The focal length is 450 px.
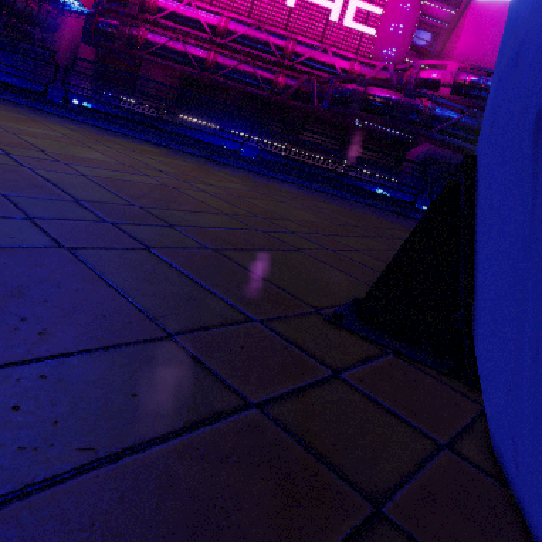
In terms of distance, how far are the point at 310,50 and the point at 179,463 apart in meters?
34.4

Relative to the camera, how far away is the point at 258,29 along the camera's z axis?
1248 inches

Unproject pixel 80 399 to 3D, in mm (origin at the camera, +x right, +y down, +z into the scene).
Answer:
(-476, 312, 1277)

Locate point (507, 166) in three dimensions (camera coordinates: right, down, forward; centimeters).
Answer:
(64, -28, 115)

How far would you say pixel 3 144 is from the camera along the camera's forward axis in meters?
4.31

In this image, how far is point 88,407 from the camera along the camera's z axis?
1255 mm

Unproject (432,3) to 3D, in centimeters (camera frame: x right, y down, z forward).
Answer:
(1267, -2100, 3185)

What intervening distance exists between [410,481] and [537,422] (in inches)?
16.6

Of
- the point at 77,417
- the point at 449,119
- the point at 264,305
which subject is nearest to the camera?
the point at 77,417

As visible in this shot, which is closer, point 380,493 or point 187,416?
point 380,493

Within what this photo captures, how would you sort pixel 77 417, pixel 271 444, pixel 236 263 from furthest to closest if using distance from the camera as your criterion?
pixel 236 263
pixel 271 444
pixel 77 417

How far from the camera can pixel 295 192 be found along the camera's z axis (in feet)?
25.0

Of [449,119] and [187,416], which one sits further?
[449,119]

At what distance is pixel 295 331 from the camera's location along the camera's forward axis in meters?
2.05

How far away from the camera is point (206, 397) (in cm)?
142

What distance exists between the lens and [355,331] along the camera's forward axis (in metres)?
2.20

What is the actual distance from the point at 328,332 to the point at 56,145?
431 cm

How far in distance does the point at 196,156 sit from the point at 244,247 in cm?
594

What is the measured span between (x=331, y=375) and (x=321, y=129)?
36444 mm

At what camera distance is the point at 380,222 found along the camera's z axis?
6.98 metres

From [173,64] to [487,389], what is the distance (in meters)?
33.9

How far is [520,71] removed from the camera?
43.8 inches

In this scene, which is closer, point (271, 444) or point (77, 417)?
point (77, 417)
